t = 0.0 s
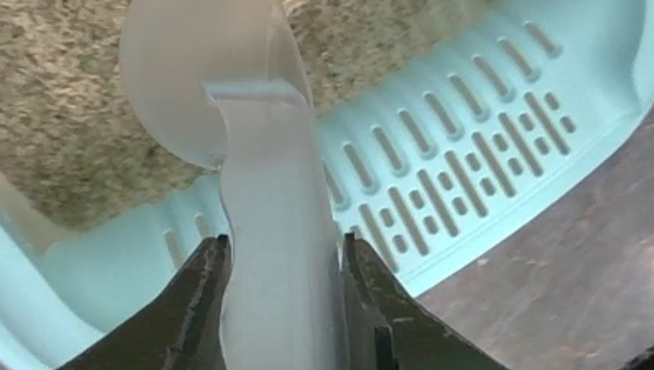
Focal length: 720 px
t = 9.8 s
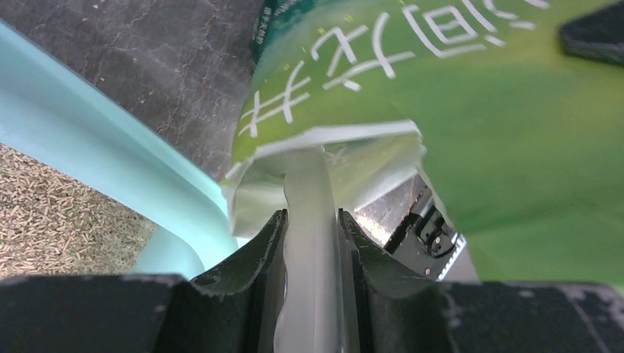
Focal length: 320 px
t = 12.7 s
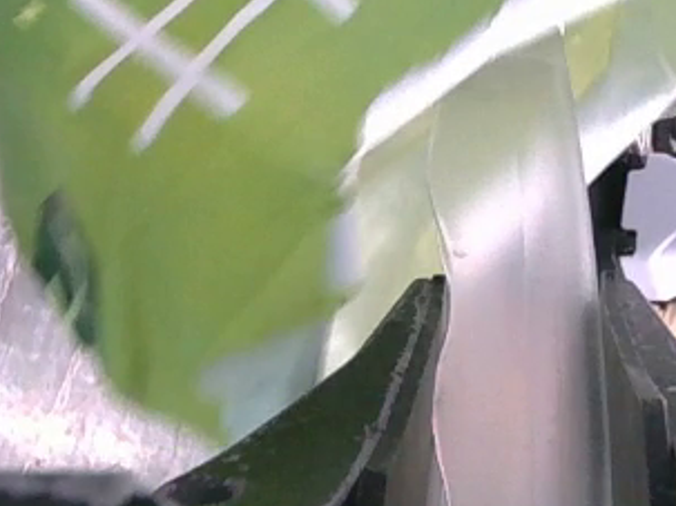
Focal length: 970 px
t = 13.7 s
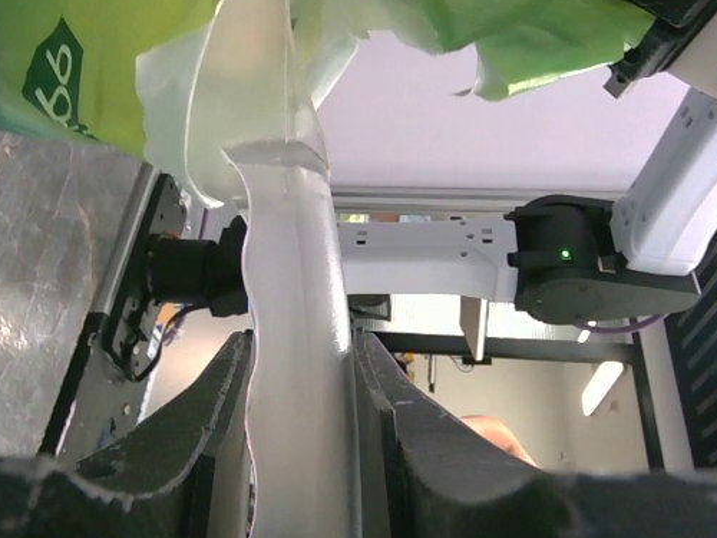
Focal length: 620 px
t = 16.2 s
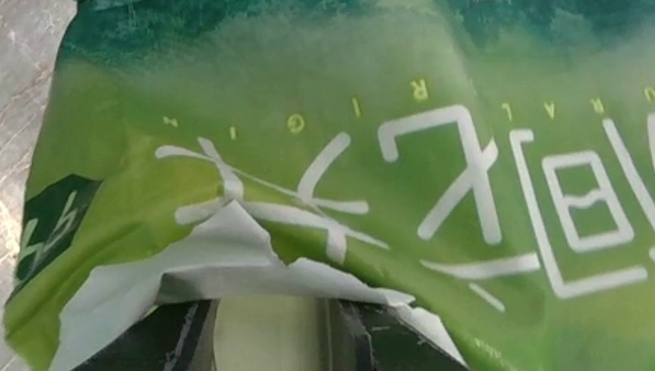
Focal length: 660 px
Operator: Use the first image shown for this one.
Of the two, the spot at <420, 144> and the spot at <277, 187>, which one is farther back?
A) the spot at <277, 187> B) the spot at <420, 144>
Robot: B
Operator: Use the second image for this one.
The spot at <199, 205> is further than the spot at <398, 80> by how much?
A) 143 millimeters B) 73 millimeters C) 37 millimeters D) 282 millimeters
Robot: B
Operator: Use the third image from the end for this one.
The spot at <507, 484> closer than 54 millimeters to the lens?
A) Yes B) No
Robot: B
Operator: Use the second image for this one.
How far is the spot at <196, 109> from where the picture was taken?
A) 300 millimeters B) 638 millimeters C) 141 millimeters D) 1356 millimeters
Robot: A
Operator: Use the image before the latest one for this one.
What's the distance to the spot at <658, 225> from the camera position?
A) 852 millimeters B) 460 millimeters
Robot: B
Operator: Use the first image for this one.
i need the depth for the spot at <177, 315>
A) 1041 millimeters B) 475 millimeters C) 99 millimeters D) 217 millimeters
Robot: C
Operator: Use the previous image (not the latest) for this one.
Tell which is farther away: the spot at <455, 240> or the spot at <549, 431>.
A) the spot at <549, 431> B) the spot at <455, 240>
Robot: A
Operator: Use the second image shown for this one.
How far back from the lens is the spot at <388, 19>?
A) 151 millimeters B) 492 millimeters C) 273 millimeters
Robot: A
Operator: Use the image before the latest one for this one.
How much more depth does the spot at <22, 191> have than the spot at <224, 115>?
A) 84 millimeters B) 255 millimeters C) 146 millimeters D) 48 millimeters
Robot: B
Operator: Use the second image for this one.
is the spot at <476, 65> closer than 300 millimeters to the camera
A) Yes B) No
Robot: A
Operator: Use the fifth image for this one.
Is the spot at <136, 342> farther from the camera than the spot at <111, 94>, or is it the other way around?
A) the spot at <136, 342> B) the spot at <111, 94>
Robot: B
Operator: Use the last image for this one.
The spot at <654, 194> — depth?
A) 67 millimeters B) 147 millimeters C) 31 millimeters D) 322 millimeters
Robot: B
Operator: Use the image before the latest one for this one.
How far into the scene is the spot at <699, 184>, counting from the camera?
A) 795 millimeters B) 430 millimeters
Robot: B
